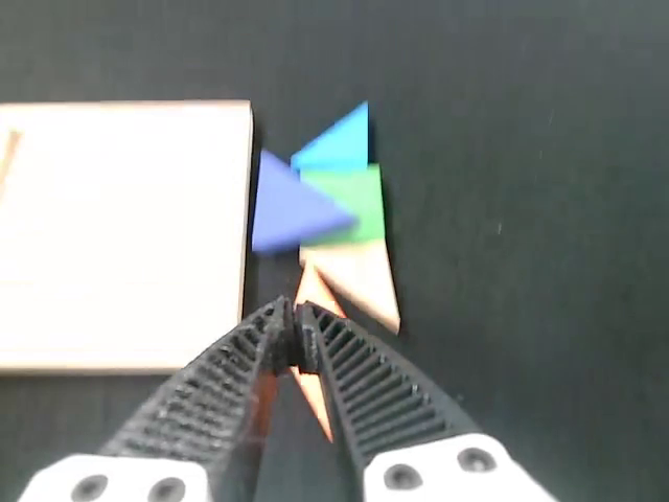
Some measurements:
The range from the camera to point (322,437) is 16.9 centimeters.
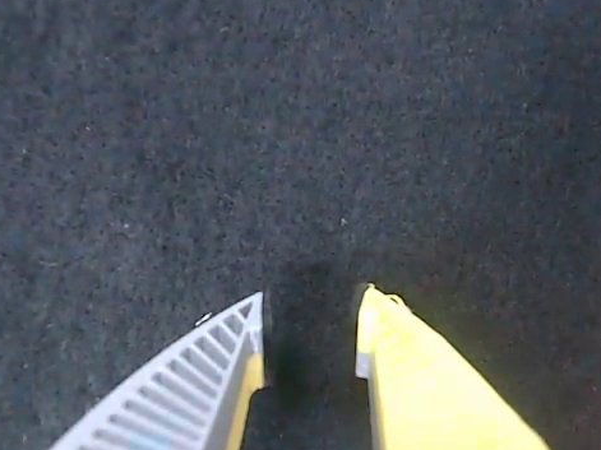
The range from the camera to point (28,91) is 13.4 centimeters.
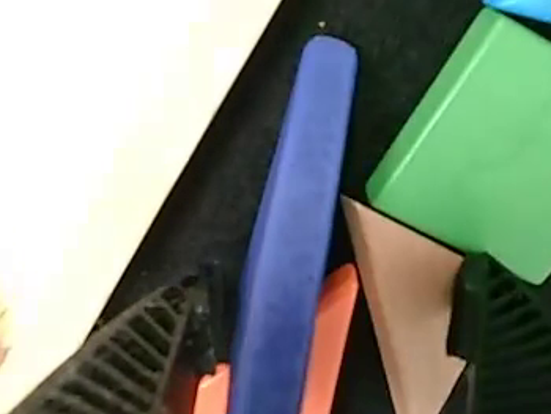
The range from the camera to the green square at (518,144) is 11.2 centimeters.
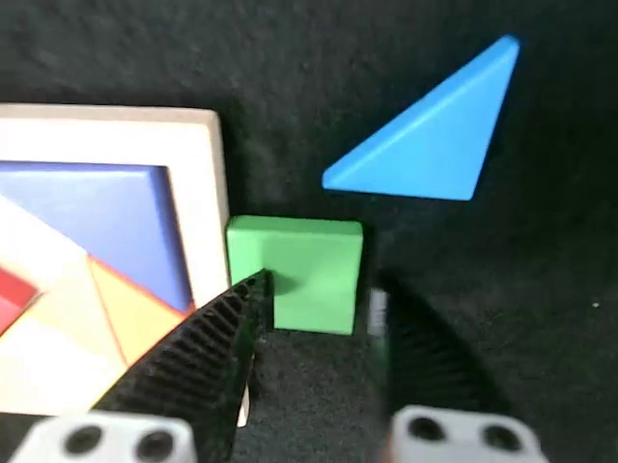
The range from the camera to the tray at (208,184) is 10.5 centimeters.
